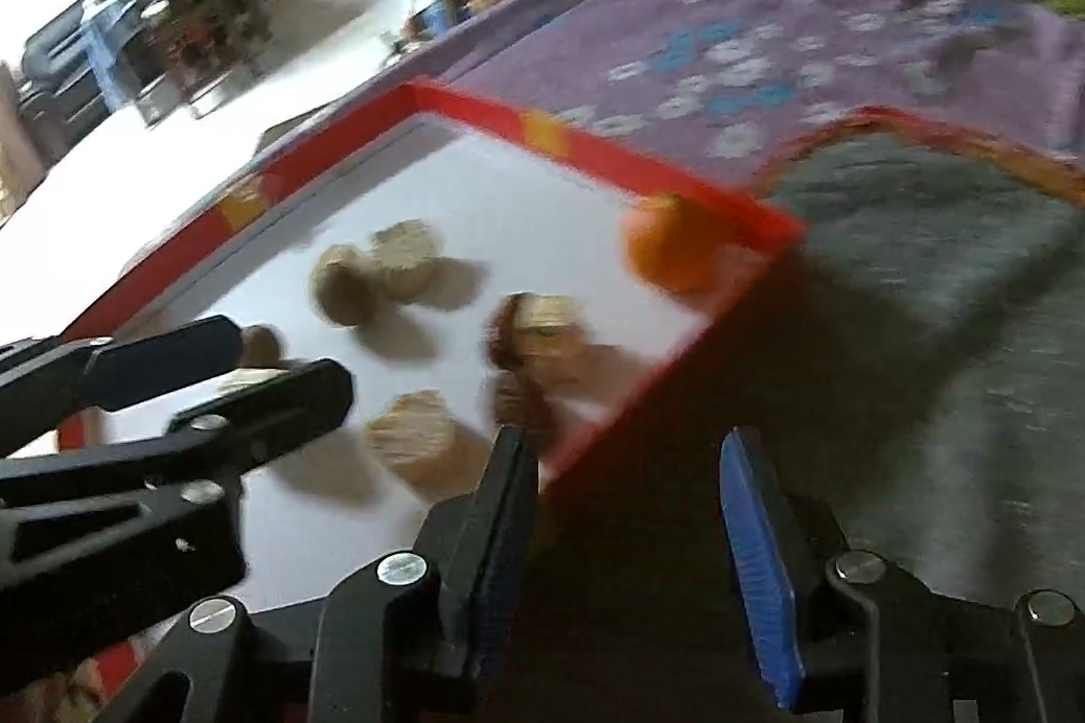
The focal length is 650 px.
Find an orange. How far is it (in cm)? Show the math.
Location: (673, 236)
Endpoints: (670, 193), (670, 292)
Size in pixels = 292 - 193 = 99 px
True size ≈ 3.2 cm
Depth = focal length * true size / size in pixels = 650 * 3.2 / 99 = 21.0 cm
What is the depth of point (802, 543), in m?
0.081
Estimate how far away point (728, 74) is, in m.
0.333
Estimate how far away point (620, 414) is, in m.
0.162
